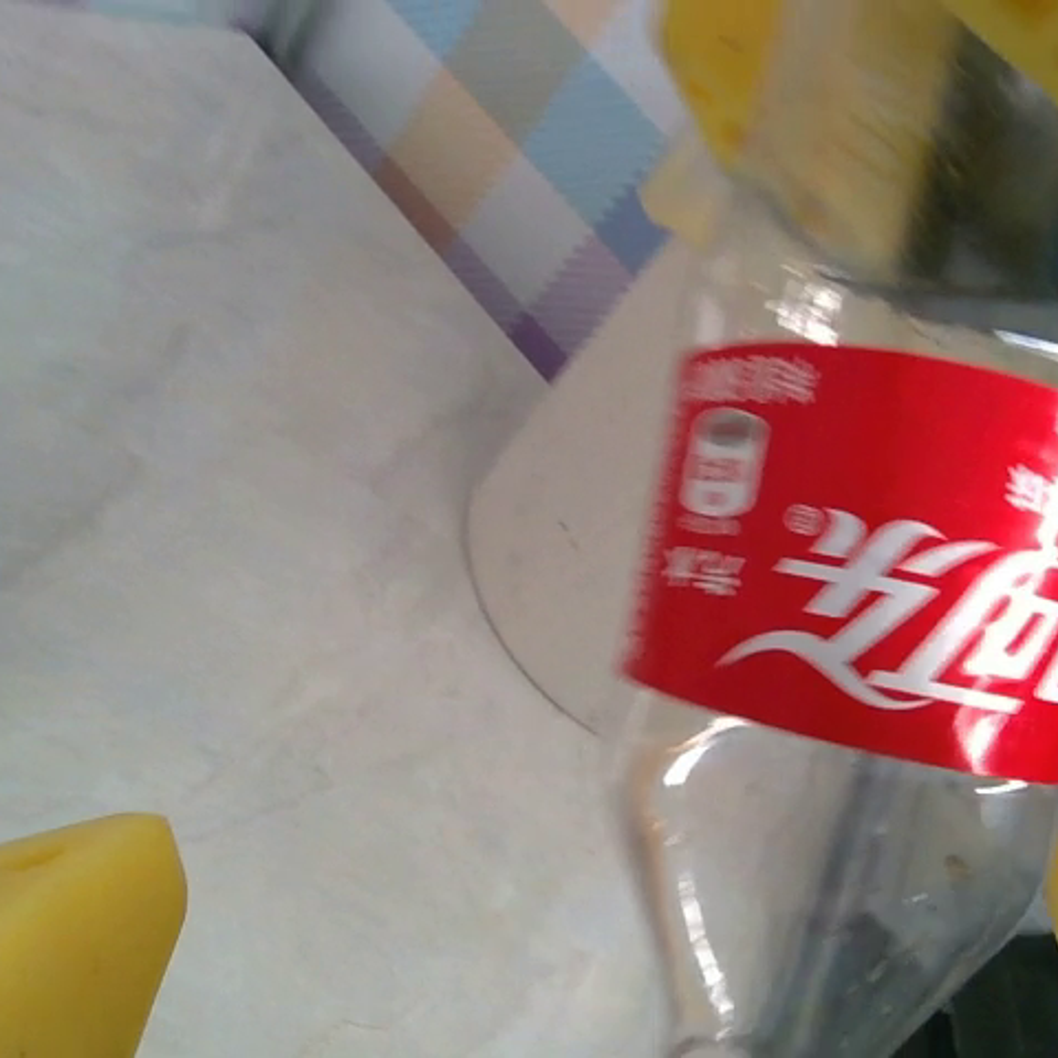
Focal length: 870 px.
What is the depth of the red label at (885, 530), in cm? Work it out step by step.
True span ~ 4.5 cm
Opposite edges: (844, 743), (919, 358)
Span in pixels = sqrt((919 - 844)**2 + (743 - 358)**2) = 392 px
Depth = focal length * true span / span in pixels = 870 * 4.5 / 392 = 10.0 cm
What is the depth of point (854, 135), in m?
0.105
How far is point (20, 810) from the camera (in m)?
0.281
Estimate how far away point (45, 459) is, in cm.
35.5
